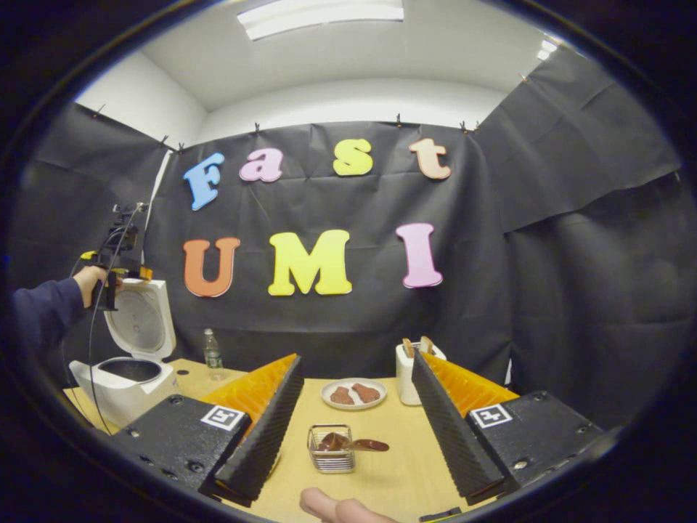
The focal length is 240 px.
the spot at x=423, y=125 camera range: 115.2 cm
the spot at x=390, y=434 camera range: 38.8 cm
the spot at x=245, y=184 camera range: 107.8 cm
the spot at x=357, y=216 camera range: 103.6 cm
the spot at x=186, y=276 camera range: 94.9 cm
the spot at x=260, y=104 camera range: 174.7 cm
